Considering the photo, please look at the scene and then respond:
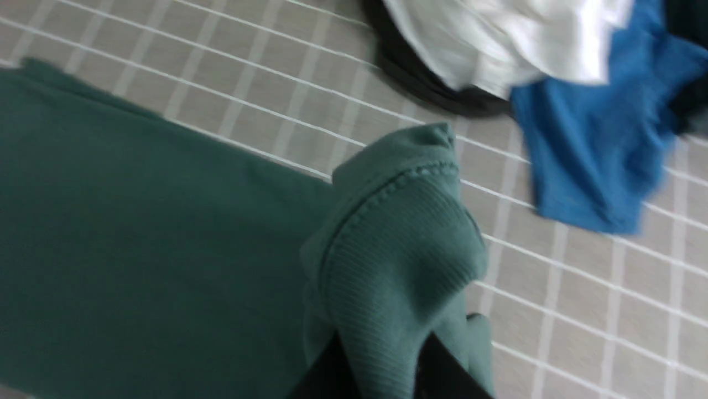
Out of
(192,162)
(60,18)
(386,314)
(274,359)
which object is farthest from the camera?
(60,18)

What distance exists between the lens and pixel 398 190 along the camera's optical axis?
0.299 ft

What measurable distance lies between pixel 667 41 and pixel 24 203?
1.814 feet

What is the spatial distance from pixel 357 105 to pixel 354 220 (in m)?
0.371

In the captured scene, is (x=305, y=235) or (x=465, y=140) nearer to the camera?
(x=305, y=235)

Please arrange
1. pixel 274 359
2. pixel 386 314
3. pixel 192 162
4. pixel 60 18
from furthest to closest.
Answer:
pixel 60 18
pixel 192 162
pixel 274 359
pixel 386 314

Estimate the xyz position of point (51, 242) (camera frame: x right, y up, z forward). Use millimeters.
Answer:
(-240, -26, 386)

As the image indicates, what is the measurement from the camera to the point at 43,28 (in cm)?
45.6

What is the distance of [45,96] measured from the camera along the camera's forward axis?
42.6cm

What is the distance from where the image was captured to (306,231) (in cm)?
40.0

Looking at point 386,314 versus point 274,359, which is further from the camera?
point 274,359

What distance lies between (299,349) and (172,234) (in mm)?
134

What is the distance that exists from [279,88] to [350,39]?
0.277 feet

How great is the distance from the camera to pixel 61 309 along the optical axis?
1.208 ft

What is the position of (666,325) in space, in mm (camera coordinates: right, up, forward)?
(238, -92, 397)

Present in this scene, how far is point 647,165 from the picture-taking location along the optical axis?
0.425 metres

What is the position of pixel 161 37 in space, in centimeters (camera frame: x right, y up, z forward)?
(-18.5, 15.6, 46.0)

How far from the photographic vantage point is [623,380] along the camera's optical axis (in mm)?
381

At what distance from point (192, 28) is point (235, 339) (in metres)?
0.286

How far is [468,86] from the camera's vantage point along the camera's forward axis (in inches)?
17.15

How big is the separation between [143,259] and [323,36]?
0.255 m

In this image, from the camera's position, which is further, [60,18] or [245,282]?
[60,18]

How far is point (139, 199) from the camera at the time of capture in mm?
400
